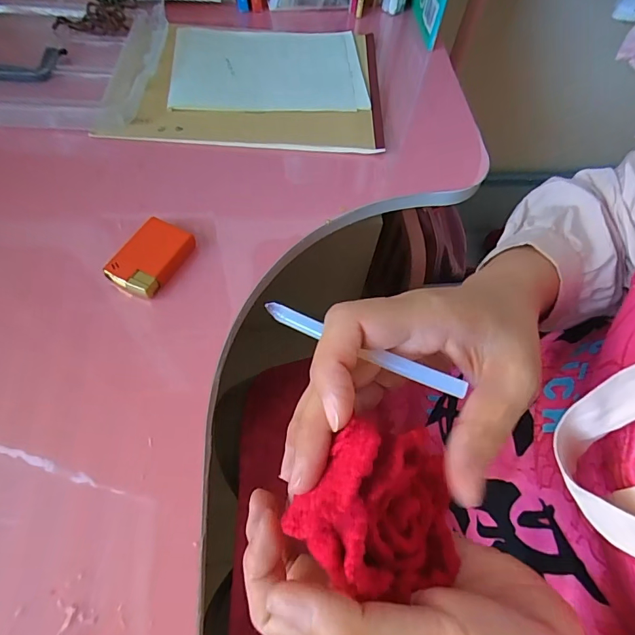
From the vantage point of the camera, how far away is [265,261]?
83.6cm

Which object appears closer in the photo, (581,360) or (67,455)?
(581,360)

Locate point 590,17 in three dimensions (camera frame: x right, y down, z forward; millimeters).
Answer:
(536, -590, 821)

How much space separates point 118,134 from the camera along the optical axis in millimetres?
367

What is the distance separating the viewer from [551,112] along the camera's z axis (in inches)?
38.51

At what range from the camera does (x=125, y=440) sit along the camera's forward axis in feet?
3.950

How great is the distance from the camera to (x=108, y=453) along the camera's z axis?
1.197 m

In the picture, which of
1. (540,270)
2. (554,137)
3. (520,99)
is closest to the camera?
(540,270)

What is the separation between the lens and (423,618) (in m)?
0.137

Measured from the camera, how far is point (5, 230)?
0.722m

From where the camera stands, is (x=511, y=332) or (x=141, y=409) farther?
(x=141, y=409)

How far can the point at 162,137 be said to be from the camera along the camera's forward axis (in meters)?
0.371

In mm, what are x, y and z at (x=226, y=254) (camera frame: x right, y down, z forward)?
(-175, -122, 808)

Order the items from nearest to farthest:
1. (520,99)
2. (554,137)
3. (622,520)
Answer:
1. (622,520)
2. (520,99)
3. (554,137)

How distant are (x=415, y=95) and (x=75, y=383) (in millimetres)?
1033

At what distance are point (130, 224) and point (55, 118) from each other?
0.424 metres

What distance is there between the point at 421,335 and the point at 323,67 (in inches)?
14.78

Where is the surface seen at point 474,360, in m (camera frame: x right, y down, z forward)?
(0.070, 0.019, 0.185)

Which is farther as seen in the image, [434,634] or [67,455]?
[67,455]

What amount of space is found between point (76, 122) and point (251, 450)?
1.235 feet

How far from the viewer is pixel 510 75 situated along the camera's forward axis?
2.671 ft

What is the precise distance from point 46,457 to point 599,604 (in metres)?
1.233

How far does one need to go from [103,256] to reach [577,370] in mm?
838
